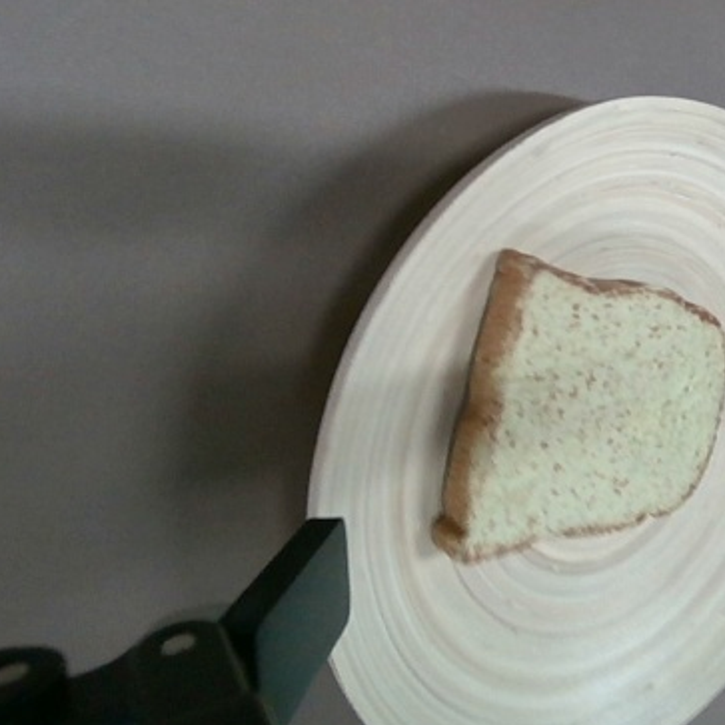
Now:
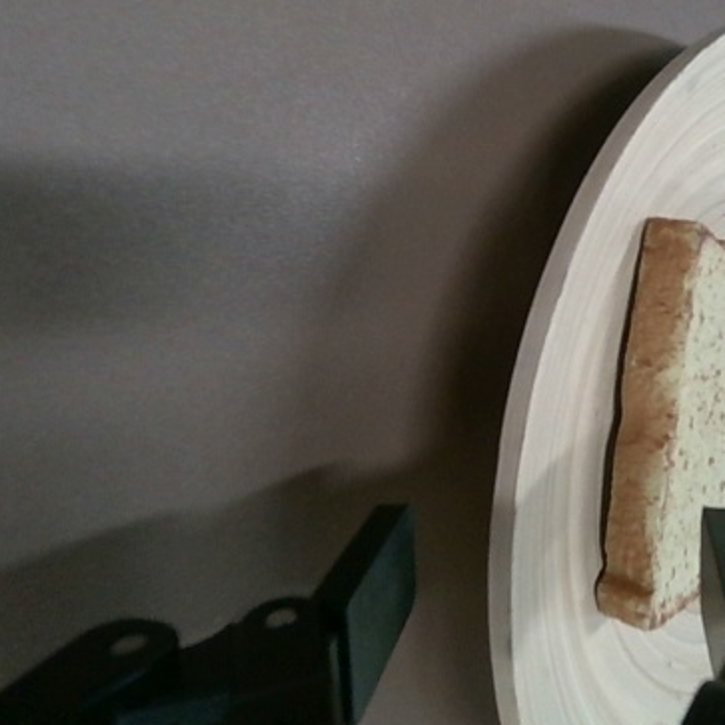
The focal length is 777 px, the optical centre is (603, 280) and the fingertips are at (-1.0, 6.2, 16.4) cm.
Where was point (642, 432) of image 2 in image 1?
[476, 412]
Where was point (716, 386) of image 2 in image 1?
[552, 387]
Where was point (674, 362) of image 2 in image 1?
[503, 363]
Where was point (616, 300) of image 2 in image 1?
[468, 309]
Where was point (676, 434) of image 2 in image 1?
[500, 418]
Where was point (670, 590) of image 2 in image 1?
[487, 537]
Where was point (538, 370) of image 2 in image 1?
[357, 353]
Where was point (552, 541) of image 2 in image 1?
[381, 483]
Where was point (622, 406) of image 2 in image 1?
[469, 391]
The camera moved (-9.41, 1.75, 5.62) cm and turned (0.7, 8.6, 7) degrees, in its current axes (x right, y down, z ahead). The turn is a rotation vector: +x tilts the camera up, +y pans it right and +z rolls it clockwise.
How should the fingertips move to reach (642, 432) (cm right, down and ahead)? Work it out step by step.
Match in image 1: (476, 412)
Lens distortion: small
With the camera's turn undone = (476, 412) rotated by (-0.7, -8.6, -7) degrees = (371, 449)
Parallax in x = 371 - 642 = -271 px
Pixels from centre = 371 - 603 = -232 px
Depth = (focal length * move right - pixels from centre * move ahead) / parallax = (777 * (-9.41) - (-232) * 5.62) / (-271) = (-7311.57 - (-1303.84)) / (-271) = -6007.73 / (-271) = 22.2 cm
Right of the camera = (x - centre x) * depth / focal length = (642 - 603) * 22.2 / 777 = 1.1 cm
Down from the camera = (y - centre y) * depth / focal length = (432 - 280) * 22.2 / 777 = 4.3 cm
Offset = (right, down, depth) - fingertips = (1.1, 4.3, 22.2) - (-1.0, 6.2, 16.4) = (2.1, -1.9, 5.8) cm
Between the fingers? no
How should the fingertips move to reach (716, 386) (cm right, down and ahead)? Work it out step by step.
Match in image 1: (552, 387)
Lens distortion: small
With the camera's turn undone = (552, 387) rotated by (-0.7, -8.6, -7) degrees = (447, 412)
Parallax in x = 447 - 716 = -269 px
Pixels from centre = 447 - 603 = -156 px
Depth = (focal length * move right - pixels from centre * move ahead) / parallax = (777 * (-9.41) - (-156) * 5.62) / (-269) = (-7311.57 - (-876.72)) / (-269) = -6434.85 / (-269) = 23.9 cm
Right of the camera = (x - centre x) * depth / focal length = (716 - 603) * 23.9 / 777 = 3.5 cm
Down from the camera = (y - centre y) * depth / focal length = (386 - 280) * 23.9 / 777 = 3.3 cm
Offset = (right, down, depth) - fingertips = (3.5, 3.3, 23.9) - (-1.0, 6.2, 16.4) = (4.5, -2.9, 7.5) cm
Between the fingers? no
